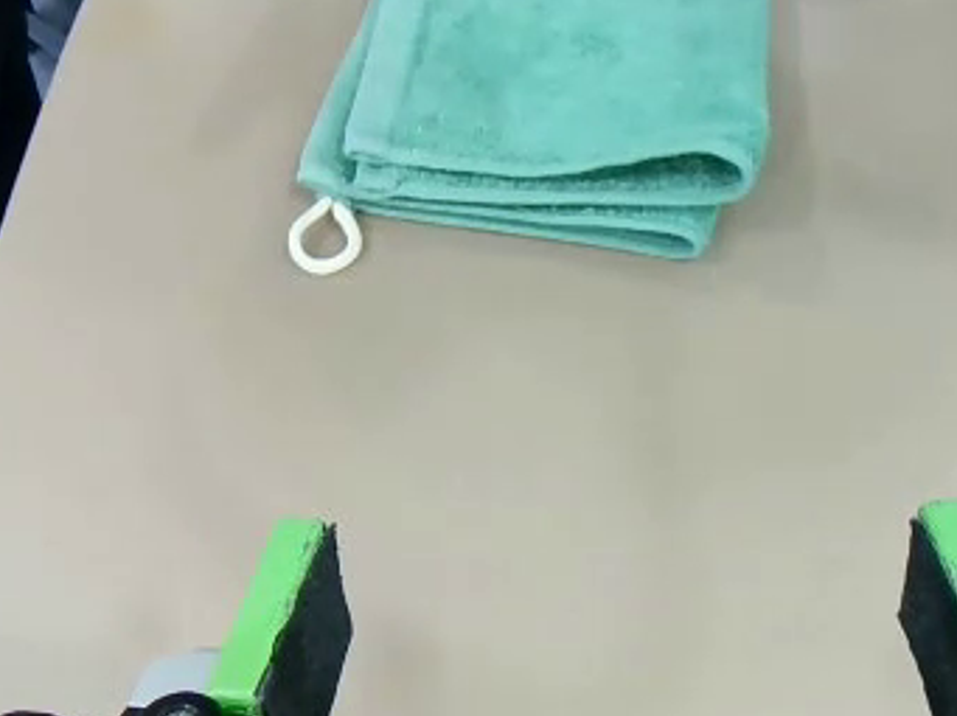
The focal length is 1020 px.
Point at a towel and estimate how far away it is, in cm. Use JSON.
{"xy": [545, 71], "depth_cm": 43.3}
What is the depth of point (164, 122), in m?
0.421
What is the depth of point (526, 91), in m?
0.428
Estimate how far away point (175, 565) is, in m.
0.336
